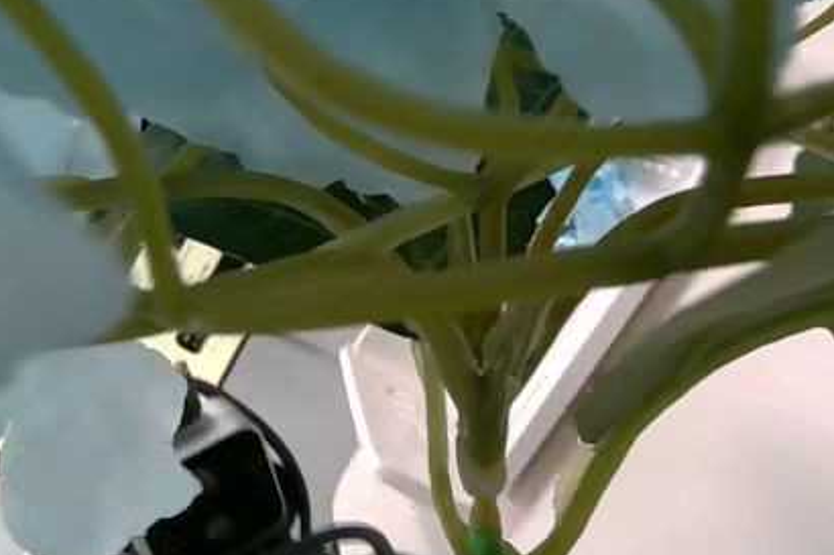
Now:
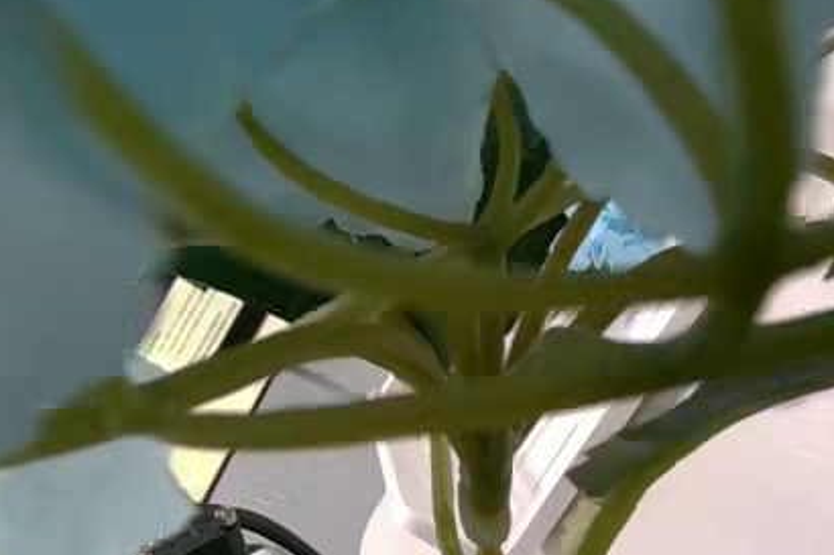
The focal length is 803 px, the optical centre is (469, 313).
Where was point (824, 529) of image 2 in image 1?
[774, 469]
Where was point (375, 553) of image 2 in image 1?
[348, 505]
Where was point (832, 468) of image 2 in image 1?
[783, 412]
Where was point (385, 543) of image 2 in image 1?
[358, 495]
